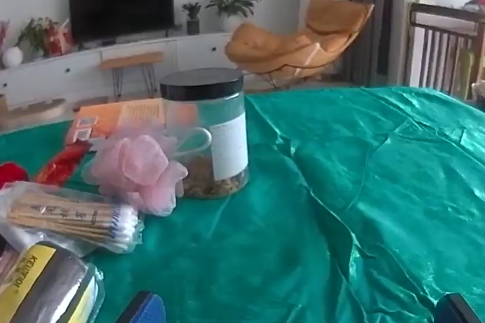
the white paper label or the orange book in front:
white paper label
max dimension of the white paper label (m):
0.05
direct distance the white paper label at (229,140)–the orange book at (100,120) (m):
0.29
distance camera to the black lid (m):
0.32
